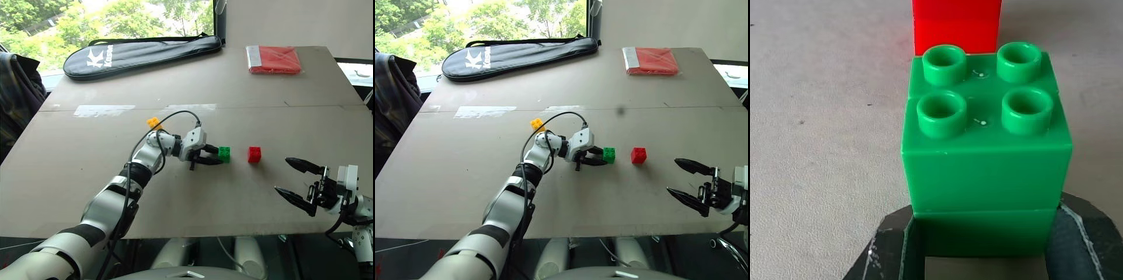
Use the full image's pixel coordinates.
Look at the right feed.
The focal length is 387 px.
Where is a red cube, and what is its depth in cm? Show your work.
Position in the image: (957, 6)
Endpoints: (912, 5), (1000, 5)
Apparent span = 1000 - 912 = 88 px
Actual span: about 3.1 cm
Depth = focal length * actual span / apparent span = 387 * 3.1 / 88 = 13.6 cm
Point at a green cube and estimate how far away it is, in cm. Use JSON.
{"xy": [987, 156], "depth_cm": 7.6}
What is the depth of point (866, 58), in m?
0.158
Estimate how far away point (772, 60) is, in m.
0.158
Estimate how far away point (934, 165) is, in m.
0.078
